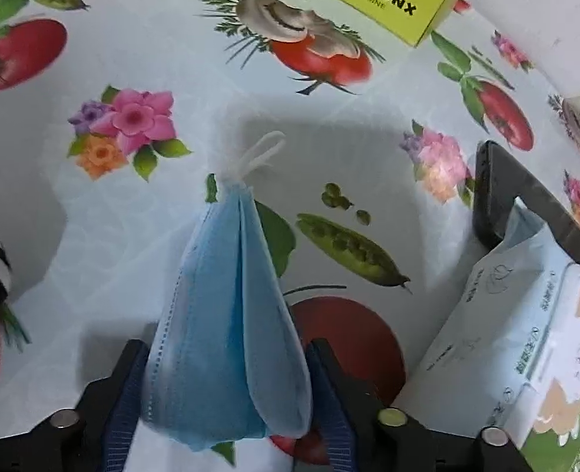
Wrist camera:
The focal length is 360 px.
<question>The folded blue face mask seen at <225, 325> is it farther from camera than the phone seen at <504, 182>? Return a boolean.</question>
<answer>False</answer>
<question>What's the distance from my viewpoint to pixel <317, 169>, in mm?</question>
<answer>167 millimeters from the camera.</answer>
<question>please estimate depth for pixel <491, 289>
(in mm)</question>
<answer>The depth is 127 millimeters.</answer>
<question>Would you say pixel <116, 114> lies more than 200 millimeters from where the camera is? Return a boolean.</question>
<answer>False</answer>
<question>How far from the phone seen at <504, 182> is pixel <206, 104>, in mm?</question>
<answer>approx 175 millimeters</answer>
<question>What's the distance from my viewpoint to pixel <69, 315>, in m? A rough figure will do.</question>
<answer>Estimated at 0.11 meters.</answer>
